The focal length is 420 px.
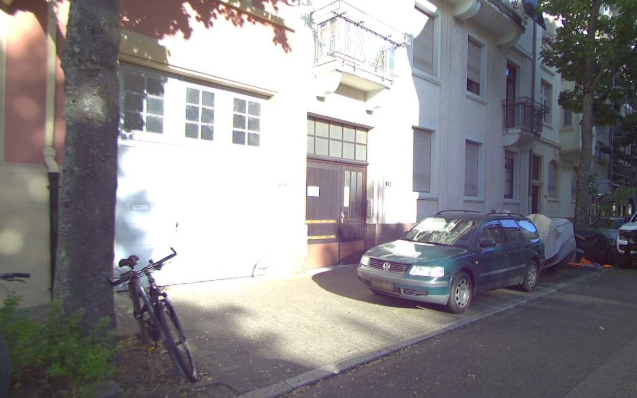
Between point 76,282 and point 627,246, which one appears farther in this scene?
point 627,246

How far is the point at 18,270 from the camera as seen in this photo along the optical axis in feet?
10.1

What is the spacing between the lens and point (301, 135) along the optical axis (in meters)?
8.91

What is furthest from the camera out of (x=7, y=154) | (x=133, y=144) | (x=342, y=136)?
(x=342, y=136)

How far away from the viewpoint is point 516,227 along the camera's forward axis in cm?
805

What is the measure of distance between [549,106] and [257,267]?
14.0 m

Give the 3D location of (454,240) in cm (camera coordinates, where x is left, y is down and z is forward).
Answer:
(-223, 65, 681)

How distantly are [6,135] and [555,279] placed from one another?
33.5ft

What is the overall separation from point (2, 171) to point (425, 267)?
19.1 ft

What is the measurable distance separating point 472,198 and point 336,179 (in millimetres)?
6260

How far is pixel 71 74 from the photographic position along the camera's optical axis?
11.3 feet

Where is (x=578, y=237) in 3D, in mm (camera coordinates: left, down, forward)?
(-6631, 942, 10556)

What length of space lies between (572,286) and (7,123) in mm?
10151

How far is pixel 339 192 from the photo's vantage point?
33.2ft

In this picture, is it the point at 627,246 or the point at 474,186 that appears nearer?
the point at 627,246

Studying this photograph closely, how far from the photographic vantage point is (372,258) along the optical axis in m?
6.60

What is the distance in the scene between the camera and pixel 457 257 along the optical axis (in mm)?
6135

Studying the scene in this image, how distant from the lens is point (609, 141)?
2616cm

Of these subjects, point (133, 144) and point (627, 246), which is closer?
point (133, 144)

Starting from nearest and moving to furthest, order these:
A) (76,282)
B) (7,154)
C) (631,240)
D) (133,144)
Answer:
(7,154), (76,282), (133,144), (631,240)

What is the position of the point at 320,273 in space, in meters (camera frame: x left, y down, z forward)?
(-0.05, 1.50, 8.74)

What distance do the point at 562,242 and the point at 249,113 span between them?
7853 mm

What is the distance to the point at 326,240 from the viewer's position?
9.81 meters
